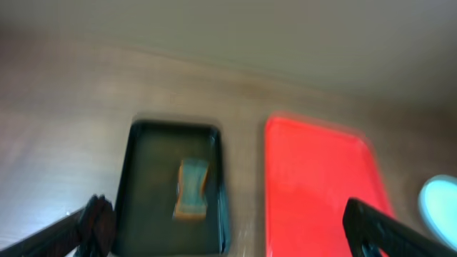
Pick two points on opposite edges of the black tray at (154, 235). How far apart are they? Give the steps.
Physical span: about 18.8 cm
Edge pixels: (118, 188), (224, 188)
Span in the image = 224 - 118 = 106 px
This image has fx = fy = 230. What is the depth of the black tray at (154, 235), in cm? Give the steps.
Depth = focal length * physical span / span in the image = 230 * 18.8 / 106 = 40.8 cm
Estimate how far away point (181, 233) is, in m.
0.39
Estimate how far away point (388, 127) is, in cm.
71.9
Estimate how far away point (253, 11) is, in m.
0.57
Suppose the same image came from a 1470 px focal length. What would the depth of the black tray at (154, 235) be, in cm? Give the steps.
Depth = focal length * physical span / span in the image = 1470 * 18.8 / 106 = 260.7 cm
